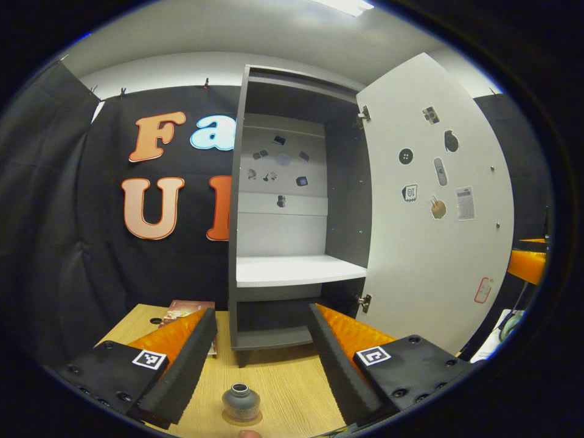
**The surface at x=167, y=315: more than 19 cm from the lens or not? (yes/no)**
yes

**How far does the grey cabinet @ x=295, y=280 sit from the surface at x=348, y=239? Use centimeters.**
26.4 cm

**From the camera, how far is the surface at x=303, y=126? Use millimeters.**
714 mm

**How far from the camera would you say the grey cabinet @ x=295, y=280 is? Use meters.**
0.405 m

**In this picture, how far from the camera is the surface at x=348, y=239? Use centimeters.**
59.4 cm

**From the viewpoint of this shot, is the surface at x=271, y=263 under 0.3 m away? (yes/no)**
no

